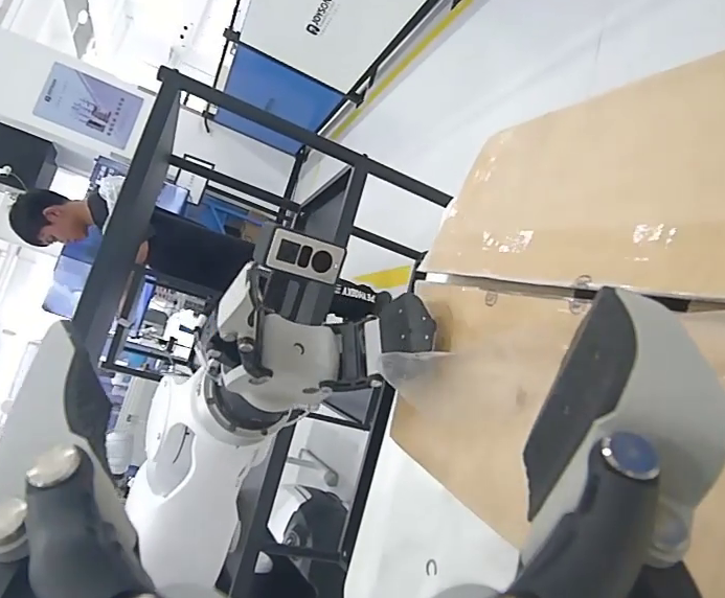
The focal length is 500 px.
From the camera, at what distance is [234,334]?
0.281m

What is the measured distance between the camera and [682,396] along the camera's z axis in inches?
3.19

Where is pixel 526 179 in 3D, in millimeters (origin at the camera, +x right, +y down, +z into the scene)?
(100, -69, 306)

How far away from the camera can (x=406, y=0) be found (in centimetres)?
263.7

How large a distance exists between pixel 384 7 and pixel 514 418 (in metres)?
2.940

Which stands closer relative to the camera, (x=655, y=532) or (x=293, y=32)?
(x=655, y=532)

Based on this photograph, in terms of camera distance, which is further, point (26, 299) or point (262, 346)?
point (26, 299)

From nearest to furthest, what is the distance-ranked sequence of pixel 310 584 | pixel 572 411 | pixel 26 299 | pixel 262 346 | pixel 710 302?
pixel 572 411
pixel 710 302
pixel 262 346
pixel 310 584
pixel 26 299

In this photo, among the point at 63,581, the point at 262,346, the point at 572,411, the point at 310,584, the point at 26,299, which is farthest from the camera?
the point at 26,299

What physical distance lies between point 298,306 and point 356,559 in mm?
415

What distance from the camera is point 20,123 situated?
3.135 metres

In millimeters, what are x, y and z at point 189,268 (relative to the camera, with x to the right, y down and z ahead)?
(-575, -80, 1663)

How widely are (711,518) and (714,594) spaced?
0.86 inches

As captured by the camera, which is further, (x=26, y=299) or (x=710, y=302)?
(x=26, y=299)

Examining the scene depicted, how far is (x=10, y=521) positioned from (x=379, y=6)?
309.3 centimetres

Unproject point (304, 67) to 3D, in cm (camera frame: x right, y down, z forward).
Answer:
(-39.6, -151.9, 331.0)

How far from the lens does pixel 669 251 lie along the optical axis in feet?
0.651

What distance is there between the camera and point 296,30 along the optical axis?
301.1 centimetres

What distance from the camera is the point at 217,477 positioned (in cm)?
39.6

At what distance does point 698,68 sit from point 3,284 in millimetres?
5685

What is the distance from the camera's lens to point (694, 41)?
113.6 centimetres

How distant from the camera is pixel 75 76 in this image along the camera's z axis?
10.728ft

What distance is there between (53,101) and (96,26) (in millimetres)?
2155
